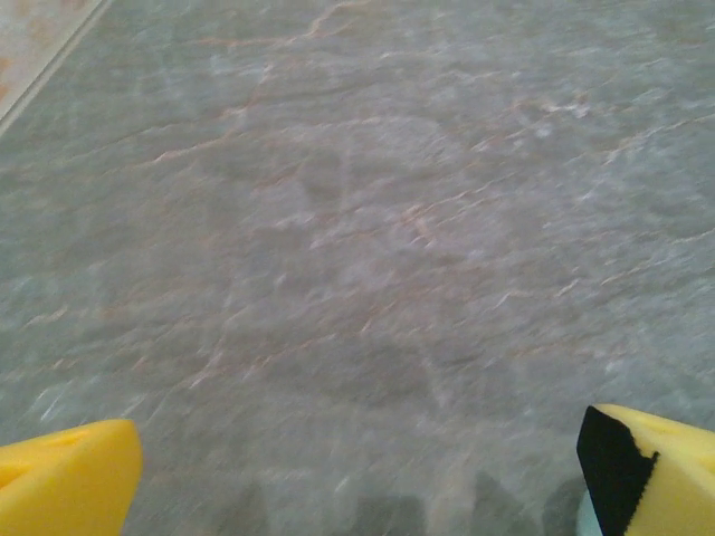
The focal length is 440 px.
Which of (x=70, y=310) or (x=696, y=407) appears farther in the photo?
(x=70, y=310)

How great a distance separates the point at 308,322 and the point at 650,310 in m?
0.128

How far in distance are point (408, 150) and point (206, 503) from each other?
0.550ft

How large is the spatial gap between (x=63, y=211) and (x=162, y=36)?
14.2 cm

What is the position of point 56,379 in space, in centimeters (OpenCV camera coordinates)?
(-10.9, 4.1, 16.1)

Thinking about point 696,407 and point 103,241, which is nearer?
point 696,407

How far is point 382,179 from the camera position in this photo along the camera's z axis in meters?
0.203

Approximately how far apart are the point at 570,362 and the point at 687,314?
50mm

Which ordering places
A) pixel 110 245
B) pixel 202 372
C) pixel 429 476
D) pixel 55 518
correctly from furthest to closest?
1. pixel 110 245
2. pixel 202 372
3. pixel 429 476
4. pixel 55 518

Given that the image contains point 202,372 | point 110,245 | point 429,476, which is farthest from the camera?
point 110,245

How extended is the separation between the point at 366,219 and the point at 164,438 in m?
0.114

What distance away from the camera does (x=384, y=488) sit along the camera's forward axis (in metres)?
0.136

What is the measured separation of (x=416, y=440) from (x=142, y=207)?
157mm

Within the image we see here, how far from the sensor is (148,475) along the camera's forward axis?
0.465 feet

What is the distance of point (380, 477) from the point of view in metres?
0.138

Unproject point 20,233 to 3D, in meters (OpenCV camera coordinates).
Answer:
(-0.151, -0.016, 0.198)

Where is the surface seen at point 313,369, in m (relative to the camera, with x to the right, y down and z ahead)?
(-0.014, 0.036, 0.158)

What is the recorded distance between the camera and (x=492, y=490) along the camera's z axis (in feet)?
0.442

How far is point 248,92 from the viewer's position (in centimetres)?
24.2

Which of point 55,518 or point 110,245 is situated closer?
point 55,518

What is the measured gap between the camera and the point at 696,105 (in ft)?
0.716

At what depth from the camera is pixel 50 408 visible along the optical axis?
0.509ft

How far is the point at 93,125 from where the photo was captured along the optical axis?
234 millimetres
